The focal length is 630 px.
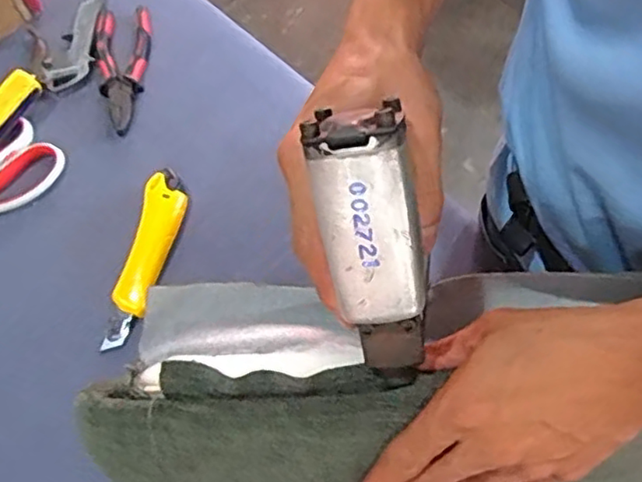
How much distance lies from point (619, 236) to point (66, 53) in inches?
22.82

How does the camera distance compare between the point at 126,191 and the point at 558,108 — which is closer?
the point at 558,108

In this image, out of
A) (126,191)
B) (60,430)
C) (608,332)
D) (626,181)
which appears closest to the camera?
(608,332)

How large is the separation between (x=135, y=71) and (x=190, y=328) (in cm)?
39.2

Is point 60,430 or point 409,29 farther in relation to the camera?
point 60,430

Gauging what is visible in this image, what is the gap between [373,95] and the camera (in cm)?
29.7

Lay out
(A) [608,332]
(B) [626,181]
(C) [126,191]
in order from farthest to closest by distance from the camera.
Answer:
(C) [126,191], (B) [626,181], (A) [608,332]

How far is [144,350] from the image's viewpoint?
349 mm

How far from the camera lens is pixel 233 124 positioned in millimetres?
638

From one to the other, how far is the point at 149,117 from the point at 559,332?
1.601 feet

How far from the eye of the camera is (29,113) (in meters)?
0.653

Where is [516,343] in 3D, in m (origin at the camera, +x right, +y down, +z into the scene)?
(0.089, 0.047, 0.273)

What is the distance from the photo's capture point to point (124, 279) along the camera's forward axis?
56.1cm

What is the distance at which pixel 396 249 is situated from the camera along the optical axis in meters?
0.264

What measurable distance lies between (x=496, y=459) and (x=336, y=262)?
11.8 cm

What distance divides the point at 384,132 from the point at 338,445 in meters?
0.162

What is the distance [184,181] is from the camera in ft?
1.982

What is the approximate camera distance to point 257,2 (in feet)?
5.648

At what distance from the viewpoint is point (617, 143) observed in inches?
11.48

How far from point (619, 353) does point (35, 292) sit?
49.0cm

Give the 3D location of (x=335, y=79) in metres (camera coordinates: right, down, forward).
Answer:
(0.009, -0.078, 0.313)

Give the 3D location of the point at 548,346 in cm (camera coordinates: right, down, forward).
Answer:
(10.2, 4.7, 26.5)
